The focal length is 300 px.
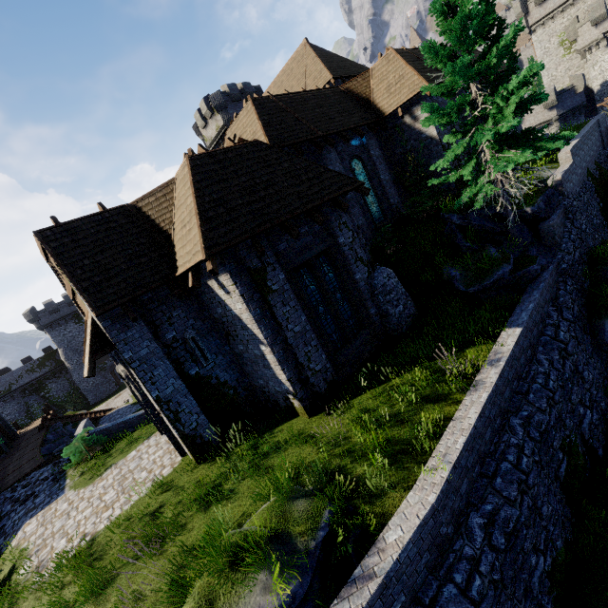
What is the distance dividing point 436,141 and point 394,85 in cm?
402

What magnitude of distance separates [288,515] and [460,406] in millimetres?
4720

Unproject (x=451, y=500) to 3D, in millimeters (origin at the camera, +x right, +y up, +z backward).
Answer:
(2927, -3887, -6023)

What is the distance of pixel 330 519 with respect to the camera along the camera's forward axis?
6.02 meters

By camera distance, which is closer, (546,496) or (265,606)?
(265,606)

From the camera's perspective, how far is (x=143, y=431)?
15.1 meters

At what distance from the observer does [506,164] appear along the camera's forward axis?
999cm

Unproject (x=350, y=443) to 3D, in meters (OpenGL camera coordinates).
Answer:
(1.21, -3.66, -7.98)

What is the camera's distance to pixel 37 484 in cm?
1578

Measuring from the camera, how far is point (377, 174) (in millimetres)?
17906

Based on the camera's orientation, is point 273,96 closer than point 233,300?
No

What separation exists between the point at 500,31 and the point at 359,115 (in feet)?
25.7

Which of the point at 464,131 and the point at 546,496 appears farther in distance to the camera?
the point at 464,131

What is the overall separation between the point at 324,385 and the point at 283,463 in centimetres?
263

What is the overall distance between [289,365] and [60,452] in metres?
20.1

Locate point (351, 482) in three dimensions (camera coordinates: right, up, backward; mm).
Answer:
(1063, -4026, -6871)

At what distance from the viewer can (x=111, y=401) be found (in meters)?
43.0

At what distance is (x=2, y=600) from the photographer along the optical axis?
31.0ft

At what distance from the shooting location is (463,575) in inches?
215

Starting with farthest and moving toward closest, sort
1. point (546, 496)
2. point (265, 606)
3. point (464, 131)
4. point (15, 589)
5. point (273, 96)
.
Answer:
1. point (273, 96)
2. point (464, 131)
3. point (15, 589)
4. point (546, 496)
5. point (265, 606)

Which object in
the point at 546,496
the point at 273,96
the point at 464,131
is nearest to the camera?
the point at 546,496

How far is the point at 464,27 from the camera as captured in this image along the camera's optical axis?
9.82 metres

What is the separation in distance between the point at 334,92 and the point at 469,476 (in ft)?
66.6
